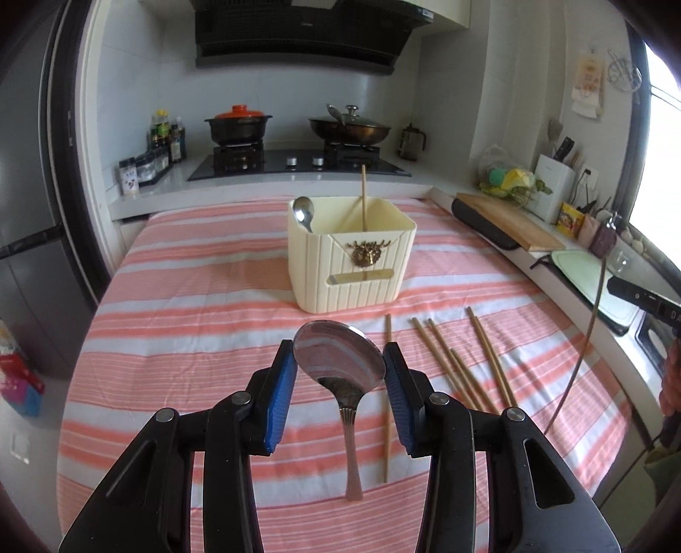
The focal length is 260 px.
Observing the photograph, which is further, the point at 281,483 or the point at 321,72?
the point at 321,72

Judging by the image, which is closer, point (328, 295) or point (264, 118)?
point (328, 295)

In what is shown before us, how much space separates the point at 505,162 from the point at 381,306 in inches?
34.40

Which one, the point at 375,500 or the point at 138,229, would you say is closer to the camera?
the point at 375,500

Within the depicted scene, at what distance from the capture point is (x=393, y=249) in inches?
13.20

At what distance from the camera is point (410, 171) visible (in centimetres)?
95.8

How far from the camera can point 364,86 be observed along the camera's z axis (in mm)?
1019

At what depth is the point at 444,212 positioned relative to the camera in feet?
2.534

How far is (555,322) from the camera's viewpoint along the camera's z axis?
39.0 cm

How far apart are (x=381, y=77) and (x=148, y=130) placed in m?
1.096

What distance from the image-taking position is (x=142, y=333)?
11.32 inches

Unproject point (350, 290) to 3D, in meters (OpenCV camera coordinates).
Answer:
(0.017, 0.012, 0.358)

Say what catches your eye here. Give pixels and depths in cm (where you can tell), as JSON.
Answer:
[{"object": "cream utensil holder", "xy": [353, 263], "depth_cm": 33.0}, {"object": "small spoon", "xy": [303, 212]}, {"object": "steel spoon", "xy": [340, 360], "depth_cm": 11.9}, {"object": "stove counter", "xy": [264, 182], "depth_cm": 65.2}]

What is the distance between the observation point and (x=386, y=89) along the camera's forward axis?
41.41 inches

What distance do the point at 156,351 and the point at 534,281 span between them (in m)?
0.719

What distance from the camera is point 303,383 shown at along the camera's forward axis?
0.277 m

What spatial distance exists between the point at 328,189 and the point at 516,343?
1.997ft

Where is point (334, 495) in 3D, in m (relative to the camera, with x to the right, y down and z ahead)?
(-0.003, 0.193, 0.179)
